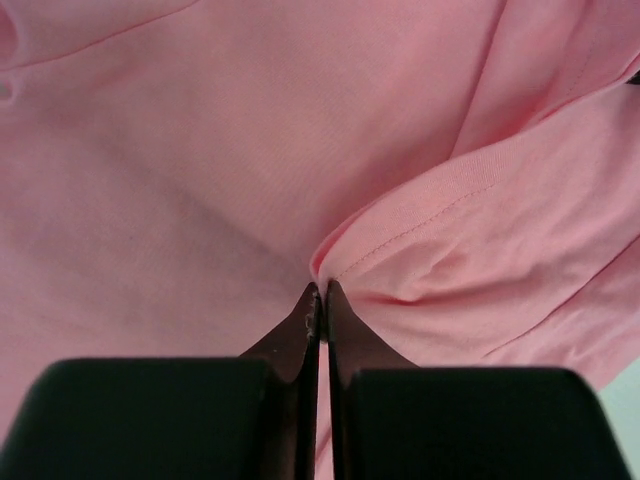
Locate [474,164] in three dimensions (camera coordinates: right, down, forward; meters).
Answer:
(0.055, -0.029, 0.145)

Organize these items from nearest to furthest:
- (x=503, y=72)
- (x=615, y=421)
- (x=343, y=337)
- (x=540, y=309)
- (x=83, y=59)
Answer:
(x=343, y=337) < (x=83, y=59) < (x=503, y=72) < (x=540, y=309) < (x=615, y=421)

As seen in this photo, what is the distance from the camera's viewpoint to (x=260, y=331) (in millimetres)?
158

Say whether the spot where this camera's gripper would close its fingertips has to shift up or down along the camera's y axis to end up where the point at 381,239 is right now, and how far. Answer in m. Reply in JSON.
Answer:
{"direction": "up", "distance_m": 0.019}

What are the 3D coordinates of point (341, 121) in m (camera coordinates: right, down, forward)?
(0.006, -0.042, 0.137)

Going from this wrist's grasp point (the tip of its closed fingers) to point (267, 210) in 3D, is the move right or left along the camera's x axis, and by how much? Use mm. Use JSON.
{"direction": "left", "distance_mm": 19}

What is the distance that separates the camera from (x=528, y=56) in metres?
0.140

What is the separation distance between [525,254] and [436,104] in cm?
7.5

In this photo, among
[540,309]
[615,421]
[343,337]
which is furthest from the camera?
[615,421]

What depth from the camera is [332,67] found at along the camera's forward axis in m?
0.131

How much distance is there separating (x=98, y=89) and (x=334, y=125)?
7.6cm

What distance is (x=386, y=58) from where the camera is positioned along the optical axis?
5.25 inches

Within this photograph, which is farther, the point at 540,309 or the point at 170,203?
the point at 540,309

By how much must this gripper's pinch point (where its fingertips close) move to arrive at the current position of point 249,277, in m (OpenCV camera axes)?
(-0.027, -0.005, 0.000)

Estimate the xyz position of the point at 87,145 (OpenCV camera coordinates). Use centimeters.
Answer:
(-7.6, -3.1, 12.4)

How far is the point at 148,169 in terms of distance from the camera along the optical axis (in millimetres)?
130

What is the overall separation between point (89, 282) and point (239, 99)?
0.084m

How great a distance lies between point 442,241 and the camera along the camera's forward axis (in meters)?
0.153

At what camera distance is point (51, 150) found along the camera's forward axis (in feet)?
0.403

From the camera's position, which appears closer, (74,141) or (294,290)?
(74,141)

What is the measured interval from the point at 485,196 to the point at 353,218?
0.173 ft

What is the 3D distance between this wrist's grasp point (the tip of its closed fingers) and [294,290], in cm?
1.2

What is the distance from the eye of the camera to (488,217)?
0.513ft

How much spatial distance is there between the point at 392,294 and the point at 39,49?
0.466ft

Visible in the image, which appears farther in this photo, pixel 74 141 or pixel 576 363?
pixel 576 363

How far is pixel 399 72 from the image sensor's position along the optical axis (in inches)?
5.34
